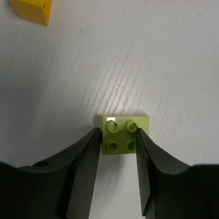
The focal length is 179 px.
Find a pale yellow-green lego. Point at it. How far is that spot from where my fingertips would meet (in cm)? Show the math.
Where the fingertips would meet: pixel (117, 132), depth ~ 14.9 cm
Pale yellow-green lego: pixel (123, 134), depth ~ 14.7 cm
Forward = object depth - fingertip depth = 14.7 - 14.9 = -0.2 cm
Right of the fingertips ~ 0.5 cm
Down from the fingertips ~ 0.2 cm
Distance = sqrt(forward**2 + right**2 + down**2) = sqrt((-0.2)**2 + 0.5**2 + 0.2**2) = 0.6 cm
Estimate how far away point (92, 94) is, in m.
0.155
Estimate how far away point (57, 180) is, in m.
0.056
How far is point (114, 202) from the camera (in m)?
0.170
